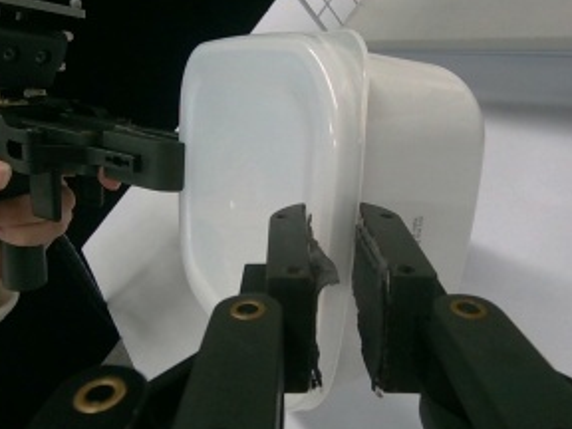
The distance of the spot at pixel 223,211 from the container near 412,140 is about 89 mm.
Of the pair the container near 412,140 and the spot at pixel 390,296, the one farther out is the container near 412,140.
Measured from the camera, the spot at pixel 453,153 is 146 mm away.
The spot at pixel 428,394 is at a depth of 75 mm.
The camera is separated from the spot at pixel 223,211 by 186 mm.
The spot at pixel 199,404 appears at a camera distance of 49 mm.
The z-distance from the camera to the spot at pixel 221,130 is 185 mm.
